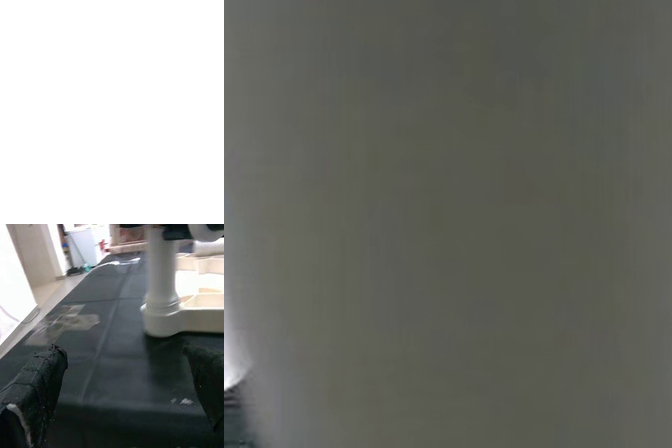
Find the distance between the leg seen at x=566, y=279 and the spot at x=663, y=108. Roughly is fine. Answer in a sentence. They're about 0.01 metres apart.
Find the distance between the spot at x=617, y=217 and the spot at x=542, y=38. Roughly is fine. Answer in a sentence. They're about 0.01 metres apart.
Find the distance between the spot at x=462, y=220 and the spot at x=568, y=79. Roughly is fine. Answer in a sentence. They're about 0.01 metres apart.
Checking: how far is the leg seen at x=566, y=279 from my camera right now? Roughly is fine. Answer in a sentence. Its depth is about 0.05 metres.
Quick one: depth of the spot at x=663, y=108? Roughly is fine. Tell me briefly. About 0.04 metres.
I want to know how far the spot at x=671, y=79 is from the camera. Roughly is fine. Tell me briefly. Around 0.04 metres.
How far is the spot at x=617, y=217 from where the picture was taken? Roughly is fine. Tell me briefly. 0.04 metres.
What's the z-distance of the spot at x=568, y=79 from the camera? Roughly is fine. Answer in a sentence. The camera is 0.04 metres from the spot at x=568, y=79.
